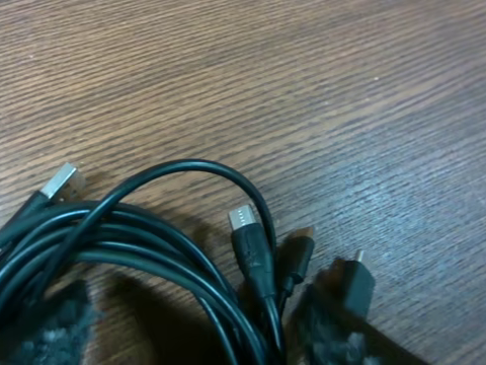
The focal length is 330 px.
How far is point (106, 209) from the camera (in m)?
0.09
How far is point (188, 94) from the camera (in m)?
0.13
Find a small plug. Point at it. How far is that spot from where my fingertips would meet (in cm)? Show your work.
Where the fingertips would meet: at (196, 299), depth ≈ 9.5 cm
Small plug: at (254, 258), depth ≈ 9.8 cm
Ahead = object depth - fingertip depth = 9.8 - 9.5 = 0.3 cm
Right of the fingertips ≈ 1.7 cm
Down from the fingertips ≈ -1.2 cm
Distance = sqrt(ahead^2 + right^2 + down^2) = sqrt(0.3^2 + 1.7^2 + (-1.2)^2) = 2.1 cm
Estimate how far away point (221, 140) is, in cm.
12.8
